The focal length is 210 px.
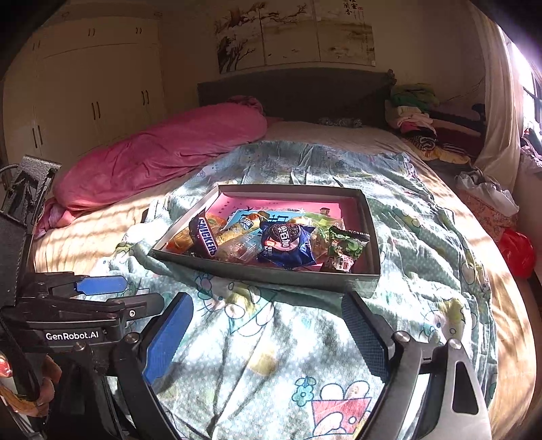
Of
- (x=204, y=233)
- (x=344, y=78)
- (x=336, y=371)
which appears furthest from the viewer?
(x=344, y=78)

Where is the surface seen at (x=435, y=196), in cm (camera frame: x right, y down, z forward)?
(42.5, -10.4, 39.6)

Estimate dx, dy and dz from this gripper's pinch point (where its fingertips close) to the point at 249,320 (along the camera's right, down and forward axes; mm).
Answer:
(-22, 53, 82)

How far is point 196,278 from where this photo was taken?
0.829 ft

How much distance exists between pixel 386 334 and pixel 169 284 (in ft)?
0.82

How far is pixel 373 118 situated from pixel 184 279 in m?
2.08

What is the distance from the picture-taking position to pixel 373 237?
0.26m

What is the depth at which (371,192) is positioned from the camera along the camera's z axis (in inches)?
16.93

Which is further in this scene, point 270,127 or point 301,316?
point 270,127

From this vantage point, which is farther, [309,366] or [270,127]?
[270,127]

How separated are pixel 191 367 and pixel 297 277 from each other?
0.484ft

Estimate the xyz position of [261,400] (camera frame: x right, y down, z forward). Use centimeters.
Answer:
(-0.6, 14.4, 14.1)

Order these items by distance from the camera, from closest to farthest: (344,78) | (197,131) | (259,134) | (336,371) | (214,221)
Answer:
(336,371)
(214,221)
(197,131)
(259,134)
(344,78)

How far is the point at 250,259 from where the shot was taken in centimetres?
22.8

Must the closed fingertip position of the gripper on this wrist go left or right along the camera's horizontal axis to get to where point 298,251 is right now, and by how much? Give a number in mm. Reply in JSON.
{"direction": "right", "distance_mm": 30}

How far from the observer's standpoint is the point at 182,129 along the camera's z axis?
725 millimetres

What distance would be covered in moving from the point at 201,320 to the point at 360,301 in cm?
18.4

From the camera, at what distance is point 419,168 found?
0.58m

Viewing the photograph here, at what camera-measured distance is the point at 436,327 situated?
160mm

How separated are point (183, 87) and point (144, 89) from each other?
1.806 feet

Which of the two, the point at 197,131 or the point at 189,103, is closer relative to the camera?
the point at 197,131

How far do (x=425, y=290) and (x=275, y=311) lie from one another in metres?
0.20

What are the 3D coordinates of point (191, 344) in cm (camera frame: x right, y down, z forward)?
(-8.2, 11.4, 18.8)

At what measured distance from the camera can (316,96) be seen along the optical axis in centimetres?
167.1

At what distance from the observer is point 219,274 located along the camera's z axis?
0.25 metres

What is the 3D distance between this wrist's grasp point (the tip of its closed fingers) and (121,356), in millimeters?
95

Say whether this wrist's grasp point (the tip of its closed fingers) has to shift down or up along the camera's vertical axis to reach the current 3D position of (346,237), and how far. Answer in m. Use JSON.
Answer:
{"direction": "up", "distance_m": 0.036}
